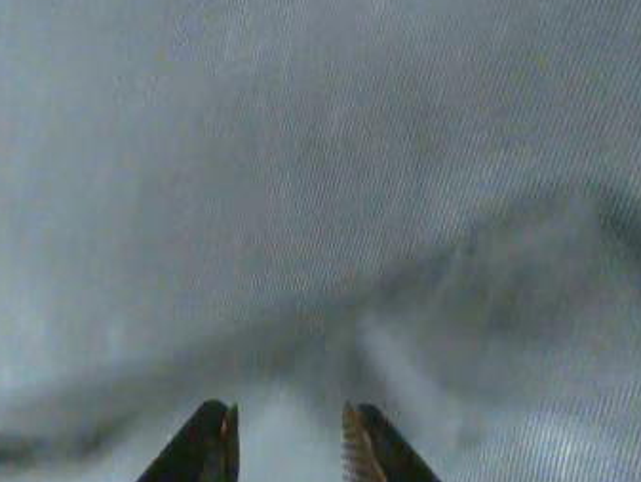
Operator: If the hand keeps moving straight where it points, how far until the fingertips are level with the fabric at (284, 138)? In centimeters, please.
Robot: 5.8 centimeters.
